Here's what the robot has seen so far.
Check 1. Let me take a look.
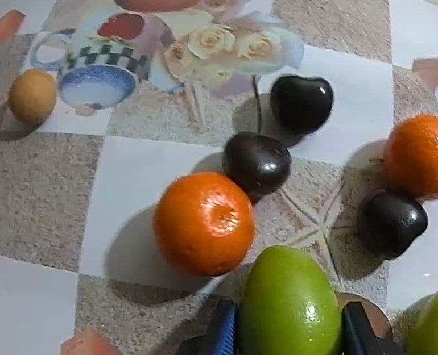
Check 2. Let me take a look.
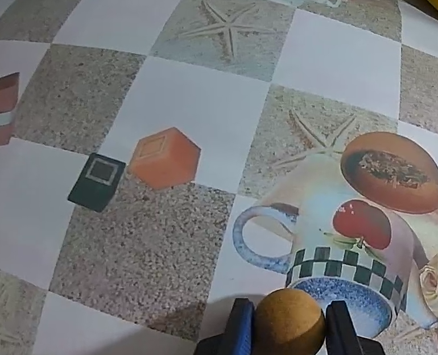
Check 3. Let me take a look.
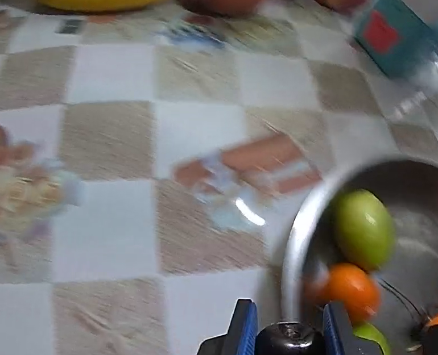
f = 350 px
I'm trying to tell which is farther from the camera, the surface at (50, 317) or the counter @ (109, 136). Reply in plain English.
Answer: My answer is the counter @ (109, 136).
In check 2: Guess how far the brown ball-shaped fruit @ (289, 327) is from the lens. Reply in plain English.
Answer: The depth is 97 mm.
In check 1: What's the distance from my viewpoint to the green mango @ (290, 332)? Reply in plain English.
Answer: The depth is 94 mm.
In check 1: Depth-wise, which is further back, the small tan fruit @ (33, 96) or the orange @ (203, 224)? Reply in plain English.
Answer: Looks like the small tan fruit.
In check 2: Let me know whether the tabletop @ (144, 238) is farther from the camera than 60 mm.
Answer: yes
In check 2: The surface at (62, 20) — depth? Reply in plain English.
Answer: Somewhere near 193 mm.
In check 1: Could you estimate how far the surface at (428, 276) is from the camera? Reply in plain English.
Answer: Roughly 132 mm.
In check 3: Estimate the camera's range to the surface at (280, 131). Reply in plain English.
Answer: The camera is 259 mm from the surface at (280, 131).
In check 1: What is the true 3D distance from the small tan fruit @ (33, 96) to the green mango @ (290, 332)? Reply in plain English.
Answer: They're about 145 mm apart.
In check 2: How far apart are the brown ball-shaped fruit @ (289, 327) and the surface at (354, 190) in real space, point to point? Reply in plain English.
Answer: They're about 73 mm apart.
